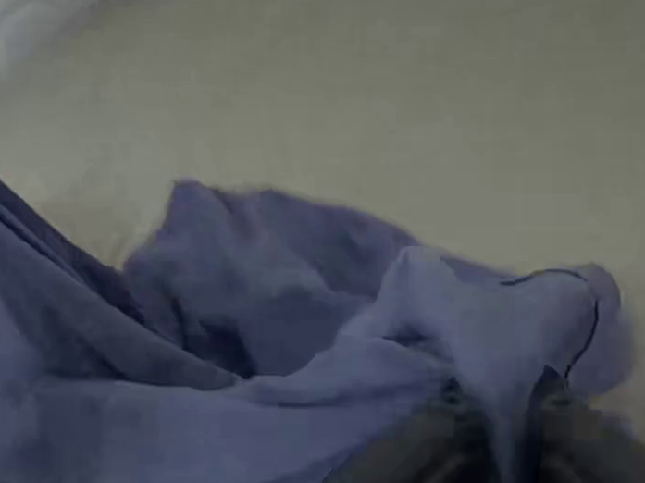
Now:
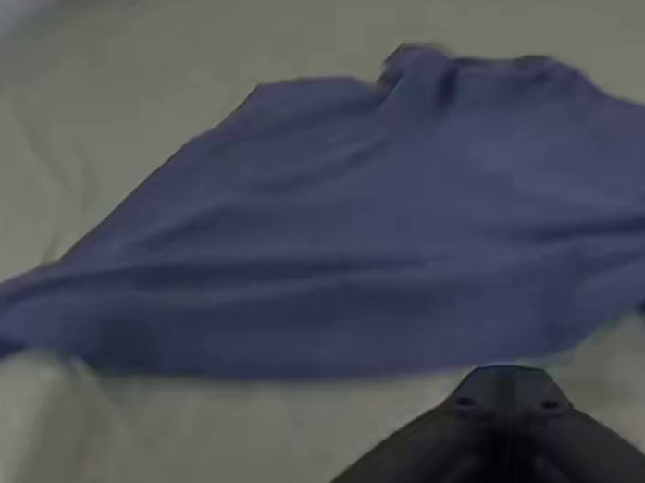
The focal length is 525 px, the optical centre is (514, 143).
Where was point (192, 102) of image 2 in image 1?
[122, 184]
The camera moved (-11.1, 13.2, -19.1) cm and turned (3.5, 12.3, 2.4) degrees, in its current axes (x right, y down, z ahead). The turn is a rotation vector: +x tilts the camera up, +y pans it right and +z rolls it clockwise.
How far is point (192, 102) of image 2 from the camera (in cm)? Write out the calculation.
In image 1: (122, 184)
Lens distortion: too large to triangulate
Estimated depth ≈ 52.9 cm
